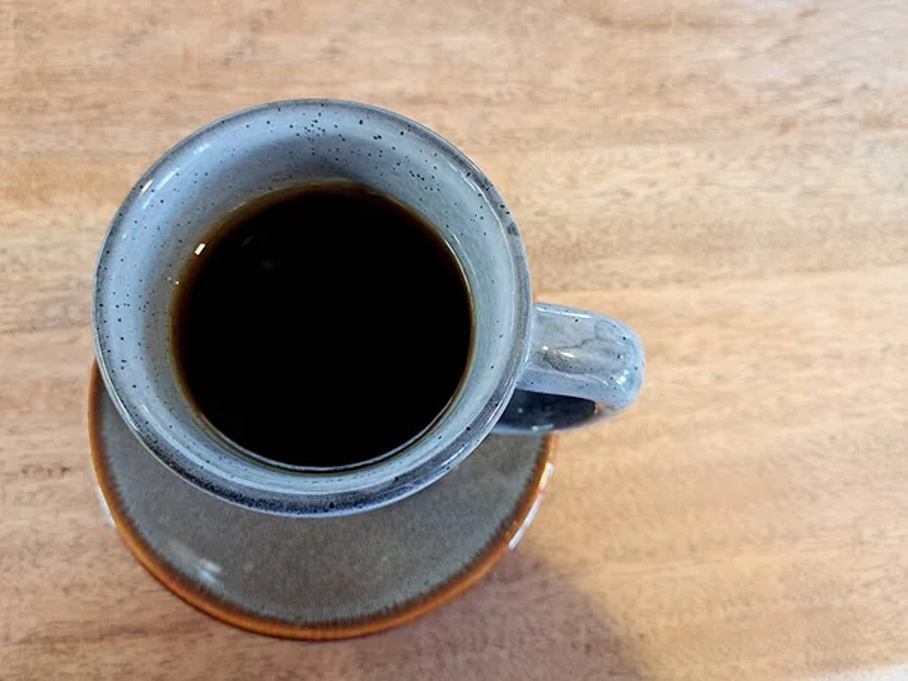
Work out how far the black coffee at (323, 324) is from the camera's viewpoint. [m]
0.315 m
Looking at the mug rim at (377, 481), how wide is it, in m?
0.088 m
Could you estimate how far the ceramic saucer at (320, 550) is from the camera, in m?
0.316 m
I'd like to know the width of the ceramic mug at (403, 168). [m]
0.123 m
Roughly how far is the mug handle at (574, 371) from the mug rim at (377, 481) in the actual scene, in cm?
5.0 cm
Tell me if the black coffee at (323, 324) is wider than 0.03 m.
yes
